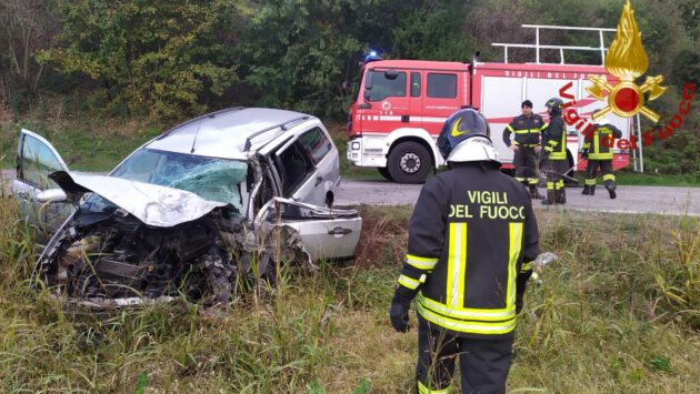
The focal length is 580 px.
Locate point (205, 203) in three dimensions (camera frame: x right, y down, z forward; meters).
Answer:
(-1.02, 0.05, 4.09)

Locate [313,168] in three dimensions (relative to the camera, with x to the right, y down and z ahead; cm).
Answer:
(-36, -29, 585)

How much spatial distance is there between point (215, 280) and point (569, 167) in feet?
29.4

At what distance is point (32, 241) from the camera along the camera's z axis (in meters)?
4.25

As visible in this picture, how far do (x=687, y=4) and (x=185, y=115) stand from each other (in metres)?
16.9

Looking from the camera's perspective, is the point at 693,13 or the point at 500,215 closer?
the point at 500,215

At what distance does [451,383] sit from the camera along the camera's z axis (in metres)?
2.80

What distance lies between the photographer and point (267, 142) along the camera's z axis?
510cm

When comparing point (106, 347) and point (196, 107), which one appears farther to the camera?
point (196, 107)

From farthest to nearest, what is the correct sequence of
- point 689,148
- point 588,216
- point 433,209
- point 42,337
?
point 689,148, point 588,216, point 42,337, point 433,209

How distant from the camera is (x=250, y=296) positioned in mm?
3992

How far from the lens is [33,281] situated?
12.9 ft

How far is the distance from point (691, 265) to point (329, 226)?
282 cm

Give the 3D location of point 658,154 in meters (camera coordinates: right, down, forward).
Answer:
(7.63, -1.04, 14.16)

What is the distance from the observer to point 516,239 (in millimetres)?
2617

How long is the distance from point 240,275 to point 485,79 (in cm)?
836

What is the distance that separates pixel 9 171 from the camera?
5.39 metres

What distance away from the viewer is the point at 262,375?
336 centimetres

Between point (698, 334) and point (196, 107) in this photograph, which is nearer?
point (698, 334)

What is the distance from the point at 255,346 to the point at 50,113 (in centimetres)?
1514

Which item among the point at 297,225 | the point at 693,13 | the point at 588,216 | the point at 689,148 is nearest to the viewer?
the point at 297,225

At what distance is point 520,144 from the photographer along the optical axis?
8.84m

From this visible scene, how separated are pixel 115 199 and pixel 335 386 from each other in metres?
1.93
